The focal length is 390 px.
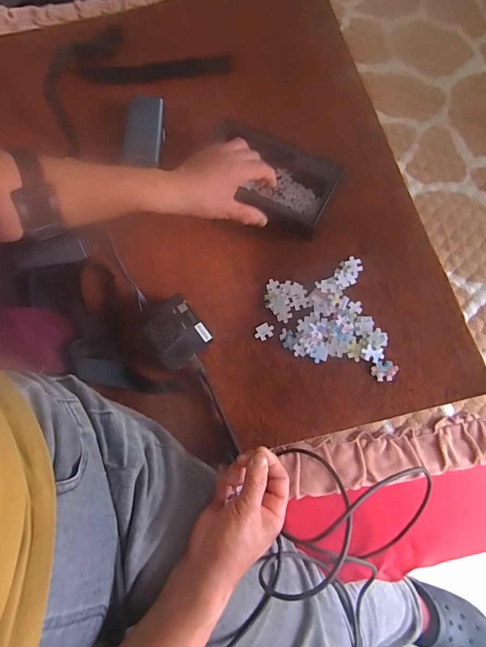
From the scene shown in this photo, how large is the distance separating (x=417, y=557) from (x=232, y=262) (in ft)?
1.443

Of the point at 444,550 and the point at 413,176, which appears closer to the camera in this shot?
the point at 444,550

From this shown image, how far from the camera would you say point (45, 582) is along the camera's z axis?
0.941 feet

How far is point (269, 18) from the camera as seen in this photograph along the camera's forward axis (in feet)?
1.912

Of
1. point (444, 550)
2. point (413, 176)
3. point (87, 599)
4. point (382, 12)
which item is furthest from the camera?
point (382, 12)

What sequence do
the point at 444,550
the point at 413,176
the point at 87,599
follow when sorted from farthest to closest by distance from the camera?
the point at 413,176
the point at 444,550
the point at 87,599

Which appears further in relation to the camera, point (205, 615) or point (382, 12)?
point (382, 12)

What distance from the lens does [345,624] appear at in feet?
1.399

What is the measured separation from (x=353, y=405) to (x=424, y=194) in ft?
1.100

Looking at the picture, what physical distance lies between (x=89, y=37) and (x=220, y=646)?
826mm

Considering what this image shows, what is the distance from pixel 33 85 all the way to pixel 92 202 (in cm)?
40.5

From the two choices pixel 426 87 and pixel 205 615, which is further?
pixel 426 87

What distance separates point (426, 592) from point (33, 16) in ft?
3.959

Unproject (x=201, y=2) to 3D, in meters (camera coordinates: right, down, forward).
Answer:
(-0.066, -0.509, 0.604)

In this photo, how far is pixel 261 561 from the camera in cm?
40.4

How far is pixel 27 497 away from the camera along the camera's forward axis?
0.958 ft

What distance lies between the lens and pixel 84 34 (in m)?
0.600

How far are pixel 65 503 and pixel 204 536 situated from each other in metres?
0.135

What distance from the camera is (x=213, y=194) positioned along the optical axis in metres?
0.437

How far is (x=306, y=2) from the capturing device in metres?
0.573

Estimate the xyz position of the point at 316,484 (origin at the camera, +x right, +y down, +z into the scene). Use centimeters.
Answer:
(8.8, 19.1, 46.2)

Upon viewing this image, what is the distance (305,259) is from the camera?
1.764 feet

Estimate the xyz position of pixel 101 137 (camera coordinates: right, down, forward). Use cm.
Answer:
(-21.5, -28.3, 57.8)
